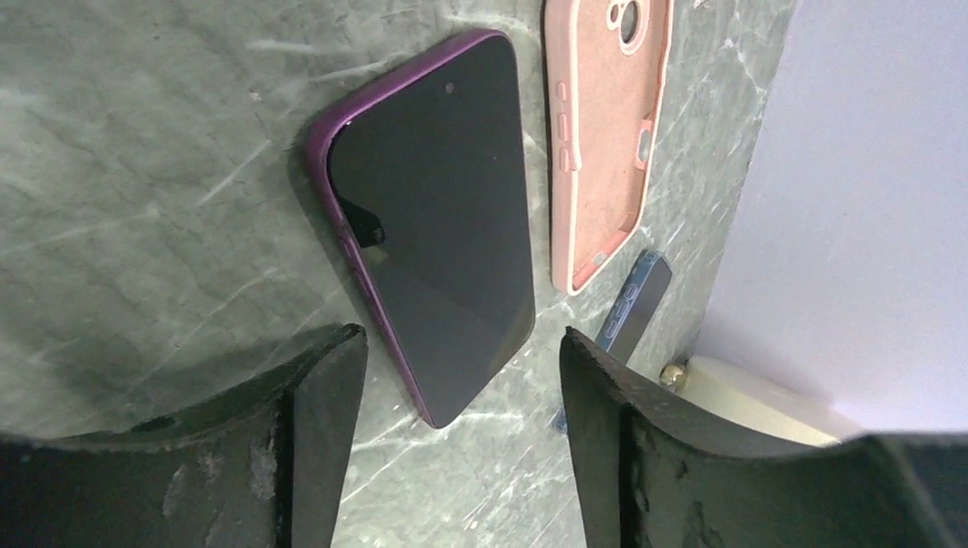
[request] The purple case seen at (432, 59): nearer than 7 inches to the end effector's fingertips?
[reply] yes
[request] How far is the fingertip position from the phone seen at (414, 143) in inches?
[reply] 2.3 inches
[request] What's the horizontal offset of the pink case seen at (606, 71) from the tool tip in this view in inches?
[reply] right 2.2 inches
[request] Along the gripper's pointing direction, would the pink case seen at (606, 71) lie beyond a 6 inches advance?
[reply] no
